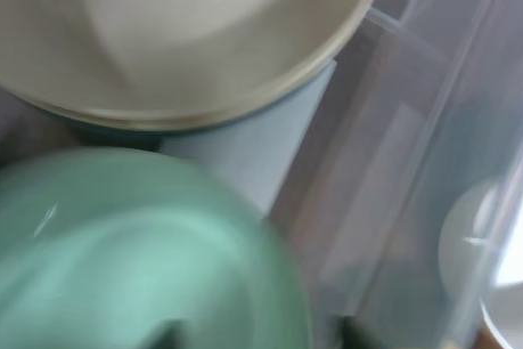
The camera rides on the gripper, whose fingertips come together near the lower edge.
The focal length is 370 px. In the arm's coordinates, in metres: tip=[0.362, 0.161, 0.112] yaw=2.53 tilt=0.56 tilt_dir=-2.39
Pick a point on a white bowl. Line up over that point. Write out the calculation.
White bowl: at (147, 63)
Spot straight below the gripper: (223, 288)
Gap right in the picture: about -0.043 m
Gap up in the picture: about 0.117 m
Picture right, in the arm's axes = (cos(yaw), sin(yaw)) = (cos(2.53), sin(2.53)) = (-0.819, 0.574)
Picture up, in the arm's axes = (-sin(yaw), cos(yaw)) = (-0.574, -0.819)
Move = gap right * picture right + gap up * picture up = -0.043 * (-0.819, 0.574) + 0.117 * (-0.574, -0.819) = (-0.032, -0.121) m
Goal = tip + move = (0.362, 0.161) + (-0.032, -0.121) = (0.330, 0.040) m
Distance to move = sqrt((-0.032)^2 + (-0.121)^2) = 0.125 m
Lined up to begin with (within 0.02 m)? 0.125 >= 0.02, so no
